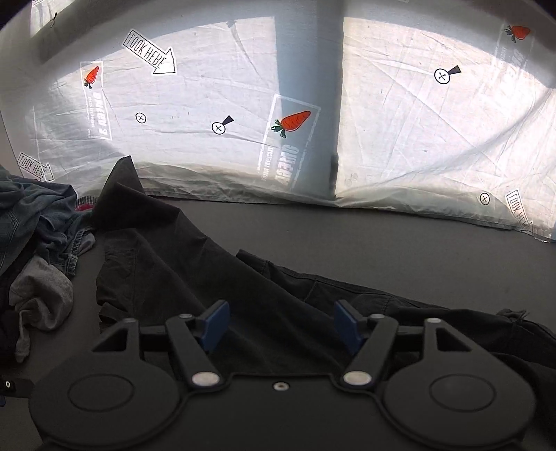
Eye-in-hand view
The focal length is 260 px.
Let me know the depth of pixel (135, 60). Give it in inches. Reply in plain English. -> Pixel (135, 60) has a depth from the camera of 13.9 inches.
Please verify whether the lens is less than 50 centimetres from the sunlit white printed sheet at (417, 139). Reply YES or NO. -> YES.
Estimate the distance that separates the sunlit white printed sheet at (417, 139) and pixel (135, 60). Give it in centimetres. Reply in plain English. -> In the real scene, the sunlit white printed sheet at (417, 139) and pixel (135, 60) are separated by 55.9 centimetres, point to point.
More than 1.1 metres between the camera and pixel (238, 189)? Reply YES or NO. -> NO.
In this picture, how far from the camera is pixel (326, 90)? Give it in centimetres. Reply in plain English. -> The z-distance from the camera to pixel (326, 90) is 36.9 centimetres.
